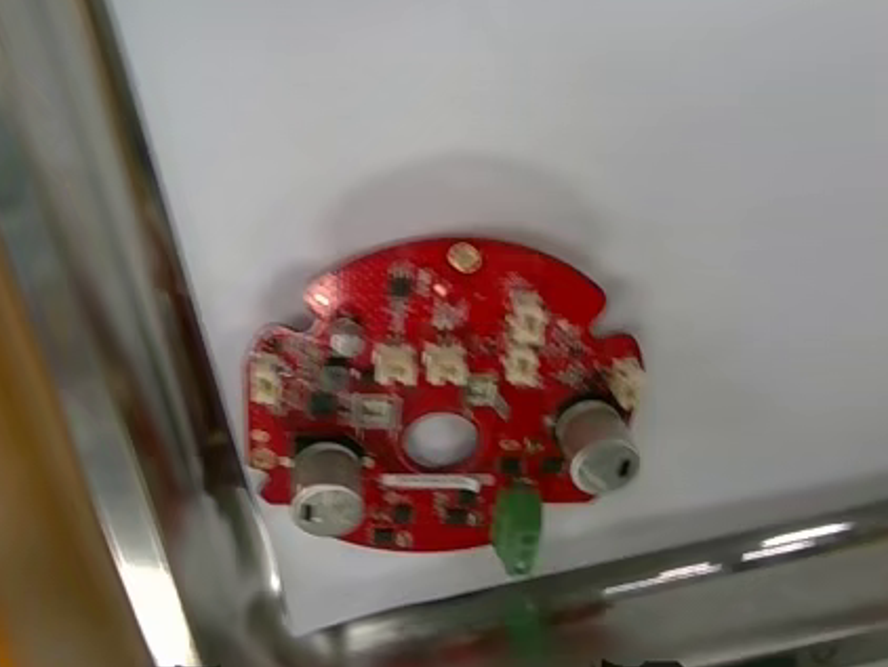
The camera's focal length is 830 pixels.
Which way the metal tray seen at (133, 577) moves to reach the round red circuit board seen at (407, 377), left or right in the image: right.
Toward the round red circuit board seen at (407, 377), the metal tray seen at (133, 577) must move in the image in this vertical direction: up.
